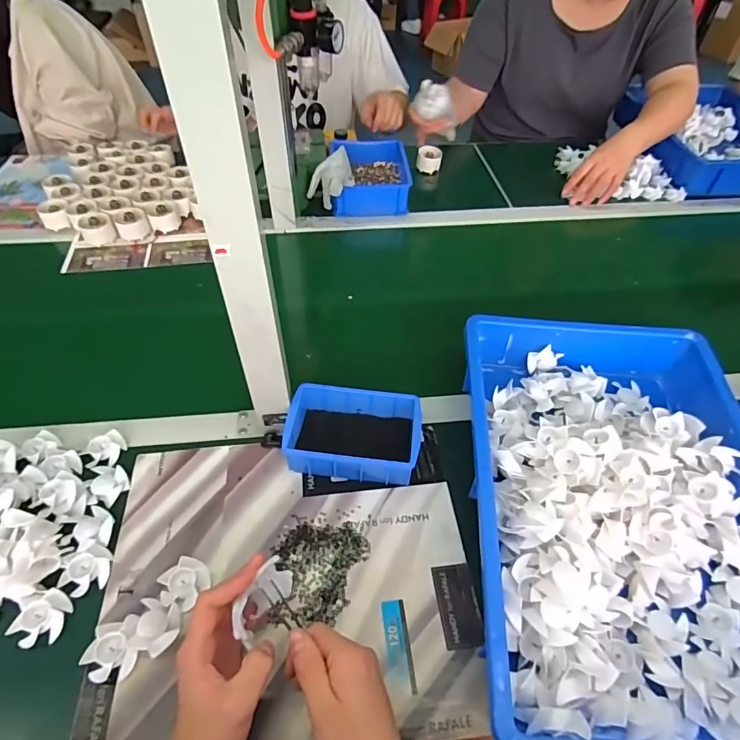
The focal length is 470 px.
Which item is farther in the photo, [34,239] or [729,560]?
[34,239]

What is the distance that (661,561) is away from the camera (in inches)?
16.66

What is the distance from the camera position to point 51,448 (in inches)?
21.02

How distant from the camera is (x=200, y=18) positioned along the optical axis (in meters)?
0.255

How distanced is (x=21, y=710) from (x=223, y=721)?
212 millimetres

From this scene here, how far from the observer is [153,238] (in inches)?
32.75

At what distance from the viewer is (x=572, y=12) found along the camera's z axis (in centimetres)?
99.3

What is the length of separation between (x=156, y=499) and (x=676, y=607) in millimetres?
528

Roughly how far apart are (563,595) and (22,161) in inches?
50.54

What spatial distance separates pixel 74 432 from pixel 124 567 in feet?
0.643

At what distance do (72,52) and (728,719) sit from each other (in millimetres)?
1599

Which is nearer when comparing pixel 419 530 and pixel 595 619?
pixel 595 619

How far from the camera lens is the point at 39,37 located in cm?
107.8

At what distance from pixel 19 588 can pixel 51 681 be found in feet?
0.280

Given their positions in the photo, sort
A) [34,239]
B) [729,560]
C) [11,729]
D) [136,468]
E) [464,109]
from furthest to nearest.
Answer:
1. [464,109]
2. [34,239]
3. [136,468]
4. [729,560]
5. [11,729]

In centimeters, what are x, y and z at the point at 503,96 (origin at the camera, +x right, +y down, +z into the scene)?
(32.0, -65.3, 111.4)

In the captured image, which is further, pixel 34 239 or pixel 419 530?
pixel 34 239

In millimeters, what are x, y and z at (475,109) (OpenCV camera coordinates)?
(259, -639, 1145)

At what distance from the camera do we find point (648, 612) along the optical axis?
430 millimetres

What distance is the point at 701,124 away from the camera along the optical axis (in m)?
1.056

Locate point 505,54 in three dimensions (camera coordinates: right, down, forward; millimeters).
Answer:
(311, -723, 1067)

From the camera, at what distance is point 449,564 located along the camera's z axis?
46.6 centimetres

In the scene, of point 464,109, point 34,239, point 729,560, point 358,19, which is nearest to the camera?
point 729,560
